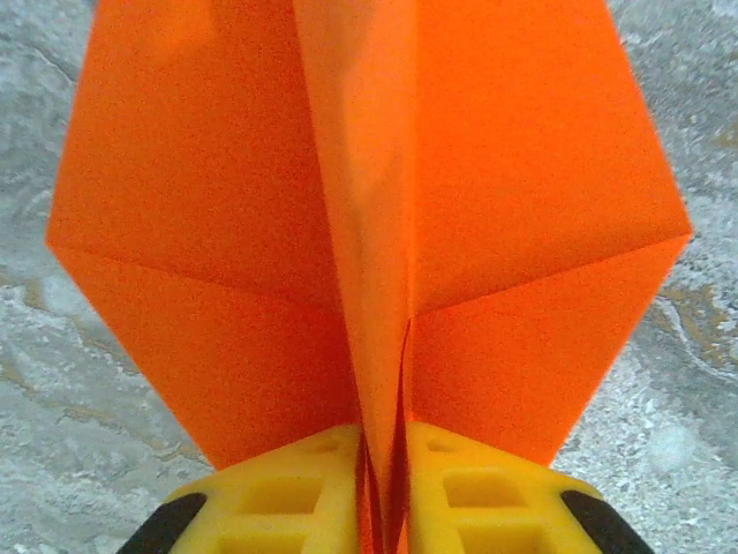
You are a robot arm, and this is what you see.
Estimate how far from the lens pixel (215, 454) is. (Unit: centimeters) 9.5 cm
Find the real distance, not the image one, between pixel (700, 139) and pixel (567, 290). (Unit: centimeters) 4.7 cm
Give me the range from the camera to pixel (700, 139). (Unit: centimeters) 9.9 cm
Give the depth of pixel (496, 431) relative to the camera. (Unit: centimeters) 9.6 cm
